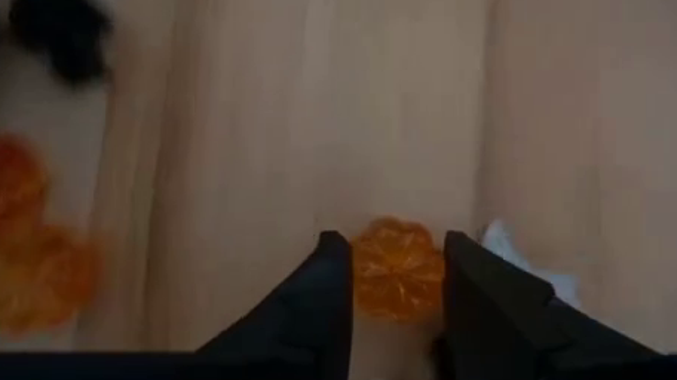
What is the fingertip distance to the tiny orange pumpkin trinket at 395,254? 0.005 m away.
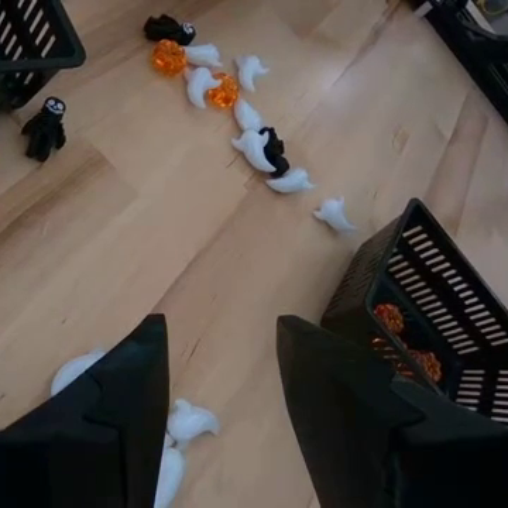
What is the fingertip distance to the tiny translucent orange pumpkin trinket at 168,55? 0.241 m away.
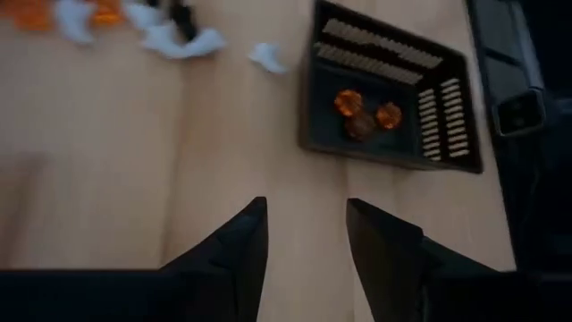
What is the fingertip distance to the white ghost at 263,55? 0.171 m away.
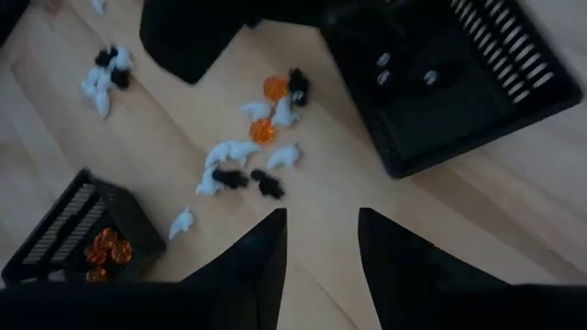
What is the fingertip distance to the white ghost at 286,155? 0.160 m away.
